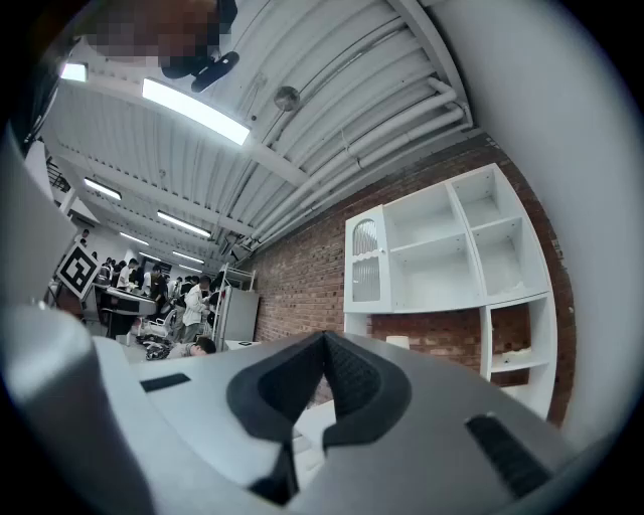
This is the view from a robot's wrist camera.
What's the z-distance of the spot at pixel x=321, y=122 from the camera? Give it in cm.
Roughly 127 centimeters
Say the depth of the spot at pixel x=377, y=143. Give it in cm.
Roughly 117 centimeters
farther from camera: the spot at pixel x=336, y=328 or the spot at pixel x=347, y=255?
The spot at pixel x=336, y=328
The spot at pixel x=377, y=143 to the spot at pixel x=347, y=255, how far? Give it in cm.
Roughly 109 centimeters
